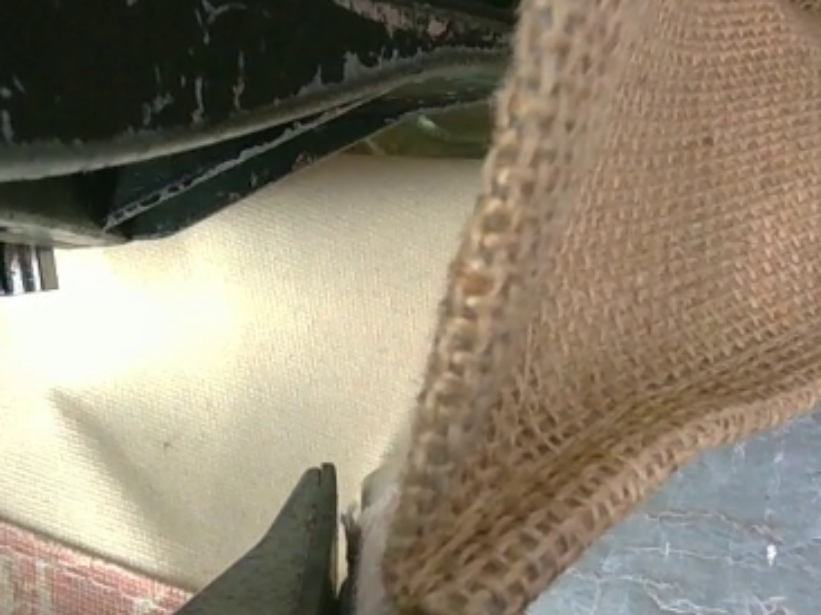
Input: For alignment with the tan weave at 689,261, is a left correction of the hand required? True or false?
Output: False
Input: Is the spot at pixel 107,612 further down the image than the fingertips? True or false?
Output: True
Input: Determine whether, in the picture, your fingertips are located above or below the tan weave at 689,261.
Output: Below
